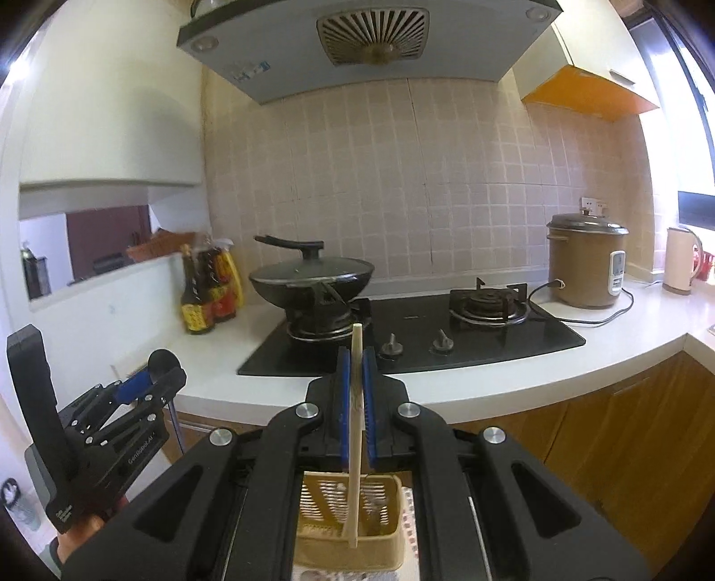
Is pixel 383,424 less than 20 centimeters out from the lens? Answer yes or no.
Yes.

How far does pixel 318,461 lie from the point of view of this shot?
About 6.4 centimeters.

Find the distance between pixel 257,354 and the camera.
About 57.7 centimeters.

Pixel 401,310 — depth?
About 74.6 centimeters.

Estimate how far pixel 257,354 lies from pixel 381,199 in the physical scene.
About 61.1 centimeters.

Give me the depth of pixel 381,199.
About 86.9 centimeters.

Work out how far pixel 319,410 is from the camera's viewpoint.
About 7.9 centimeters.

